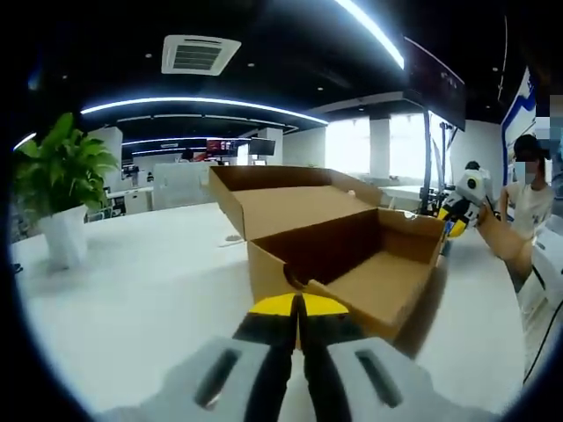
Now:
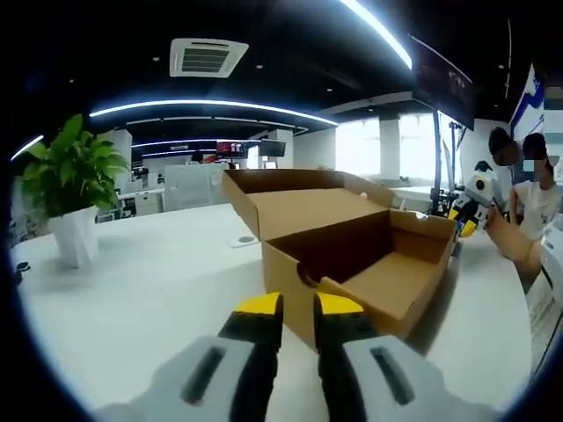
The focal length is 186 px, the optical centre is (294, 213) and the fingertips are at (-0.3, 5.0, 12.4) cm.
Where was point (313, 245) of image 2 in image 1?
[299, 244]
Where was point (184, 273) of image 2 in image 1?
[171, 273]
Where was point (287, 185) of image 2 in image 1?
[274, 183]
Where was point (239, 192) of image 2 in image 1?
[225, 190]
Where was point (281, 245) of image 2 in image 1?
[267, 245]
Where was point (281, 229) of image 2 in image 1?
[267, 228]
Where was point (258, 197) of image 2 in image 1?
[244, 195]
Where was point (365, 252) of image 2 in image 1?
[353, 251]
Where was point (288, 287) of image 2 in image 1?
[273, 288]
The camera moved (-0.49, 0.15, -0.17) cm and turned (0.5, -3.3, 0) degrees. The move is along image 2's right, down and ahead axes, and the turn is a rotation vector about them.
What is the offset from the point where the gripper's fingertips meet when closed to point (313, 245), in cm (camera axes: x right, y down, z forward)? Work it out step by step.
Match in image 1: (299, 244)
Lens distortion: small
Corrected for the turn = (299, 244) rotated by (-0.5, 3.3, 0) degrees = (310, 246)
Disparity in x = 310 - 313 = -3 px, too small to triangulate
Depth by eye ~ 23.7 cm
Right of the camera = (x - centre x) * depth / focal length = (313 - 294) * 23.7 / 186 = 2.4 cm
Down from the camera = (y - centre y) * depth / focal length = (245 - 213) * 23.7 / 186 = 4.1 cm
Offset = (right, down, depth) - fingertips = (2.4, 4.1, 23.7) - (-0.3, 5.0, 12.4) = (2.7, -0.9, 11.3) cm
Between the fingers? no
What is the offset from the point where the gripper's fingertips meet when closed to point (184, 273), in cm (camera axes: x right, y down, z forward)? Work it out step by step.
Match in image 1: (171, 273)
Lens distortion: too large to triangulate
Depth by eye ~ 27.1 cm
Right of the camera ~ -19.3 cm
Down from the camera ~ 10.5 cm
Offset = (right, down, depth) - fingertips = (-19.3, 10.5, 27.1) - (-0.3, 5.0, 12.4) = (-19.0, 5.5, 14.7) cm
Between the fingers? no
